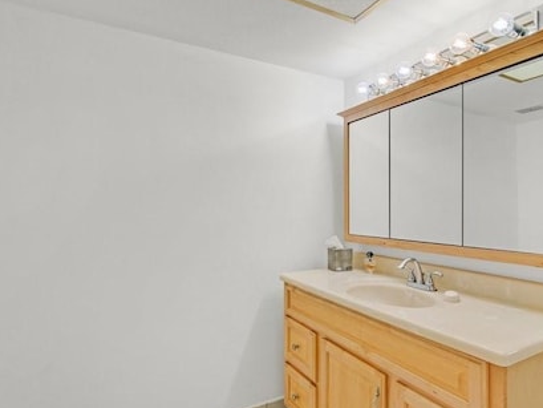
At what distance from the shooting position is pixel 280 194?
2260 mm

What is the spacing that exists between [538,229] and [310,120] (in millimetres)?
1464

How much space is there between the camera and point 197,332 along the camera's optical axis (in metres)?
2.01

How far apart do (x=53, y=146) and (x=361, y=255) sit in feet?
5.80

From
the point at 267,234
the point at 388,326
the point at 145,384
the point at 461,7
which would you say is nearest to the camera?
the point at 388,326

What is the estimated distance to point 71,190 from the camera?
5.76 ft

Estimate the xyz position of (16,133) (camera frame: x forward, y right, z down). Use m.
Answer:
(1.66, -1.11, -0.31)

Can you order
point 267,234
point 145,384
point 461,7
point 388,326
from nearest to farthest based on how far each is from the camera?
1. point 388,326
2. point 461,7
3. point 145,384
4. point 267,234

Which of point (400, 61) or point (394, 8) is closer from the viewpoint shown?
point (394, 8)

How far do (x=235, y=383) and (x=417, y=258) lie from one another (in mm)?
1259

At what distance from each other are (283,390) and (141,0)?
2.23m

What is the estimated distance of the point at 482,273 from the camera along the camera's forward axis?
1.55 m

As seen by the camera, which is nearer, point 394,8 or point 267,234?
point 394,8

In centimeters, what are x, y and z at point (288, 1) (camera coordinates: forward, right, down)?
(160, 8, -89)

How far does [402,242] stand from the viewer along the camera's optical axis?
187 centimetres

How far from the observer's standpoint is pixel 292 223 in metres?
2.30

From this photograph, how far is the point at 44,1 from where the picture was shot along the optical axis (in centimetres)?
165

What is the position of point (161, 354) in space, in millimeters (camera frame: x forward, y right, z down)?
(1924, -569, 789)

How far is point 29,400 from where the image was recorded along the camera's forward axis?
167 centimetres

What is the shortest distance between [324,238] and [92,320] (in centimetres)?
141

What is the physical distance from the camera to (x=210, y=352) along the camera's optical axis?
6.71 feet

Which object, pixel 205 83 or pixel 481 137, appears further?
pixel 205 83

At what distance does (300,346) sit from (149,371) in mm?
791
